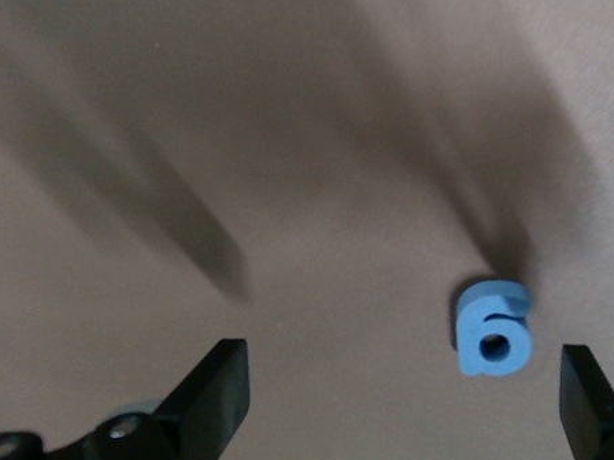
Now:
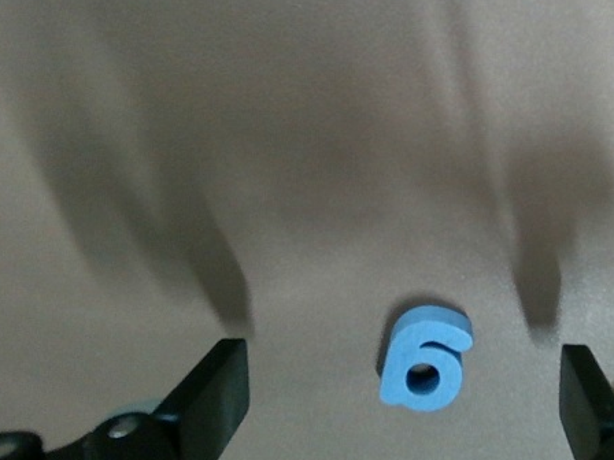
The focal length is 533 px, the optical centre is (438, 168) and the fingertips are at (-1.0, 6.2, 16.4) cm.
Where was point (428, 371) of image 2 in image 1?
[498, 340]
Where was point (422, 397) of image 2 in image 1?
[499, 363]
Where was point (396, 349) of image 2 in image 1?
[463, 328]
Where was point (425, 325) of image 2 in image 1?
[482, 301]
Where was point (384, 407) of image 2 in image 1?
[467, 377]
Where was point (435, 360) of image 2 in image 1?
[501, 329]
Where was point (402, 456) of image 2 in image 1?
[498, 415]
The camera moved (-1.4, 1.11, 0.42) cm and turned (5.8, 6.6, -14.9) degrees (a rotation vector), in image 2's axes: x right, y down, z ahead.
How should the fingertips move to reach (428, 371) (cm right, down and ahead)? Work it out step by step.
In image 1: (498, 340)
Lens distortion: small
With the camera's turn undone = (498, 340) rotated by (-5.8, -6.6, 14.9) degrees = (383, 403)
Shift in x = 383 - 428 = -45 px
Pixels from centre = 383 - 438 = -55 px
Depth = (focal length * move right - pixels from centre * move ahead) / shift = (533 * (-1.4) - (-55) * 0.42) / (-45) = (-746.2 - (-23.1)) / (-45) = -723.1 / (-45) = 16.1 cm
Right of the camera = (x - centre x) * depth / focal length = (428 - 438) * 16.1 / 533 = -0.3 cm
Down from the camera = (y - centre y) * depth / focal length = (371 - 168) * 16.1 / 533 = 6.1 cm
From the fingertips = (right, down, depth) - fingertips = (-0.3, 6.1, 16.1) - (-1.0, 6.2, 16.4) = (0.7, -0.1, -0.3) cm
Between the fingers? yes
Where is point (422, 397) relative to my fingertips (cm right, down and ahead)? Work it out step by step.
In image 1: (499, 363)
Lens distortion: small
With the camera's turn undone = (499, 363) rotated by (-5.8, -6.6, 14.9) degrees = (378, 428)
Shift in x = 378 - 422 = -44 px
Pixels from centre = 378 - 438 = -60 px
Depth = (focal length * move right - pixels from centre * move ahead) / shift = (533 * (-1.4) - (-60) * 0.42) / (-44) = (-746.2 - (-25.2)) / (-44) = -721 / (-44) = 16.4 cm
Right of the camera = (x - centre x) * depth / focal length = (422 - 438) * 16.4 / 533 = -0.5 cm
Down from the camera = (y - centre y) * depth / focal length = (397 - 168) * 16.4 / 533 = 7.0 cm
From the fingertips = (right, down, depth) - fingertips = (-0.5, 7.0, 16.4) - (-1.0, 6.2, 16.4) = (0.5, 0.8, 0.0) cm
Between the fingers? yes
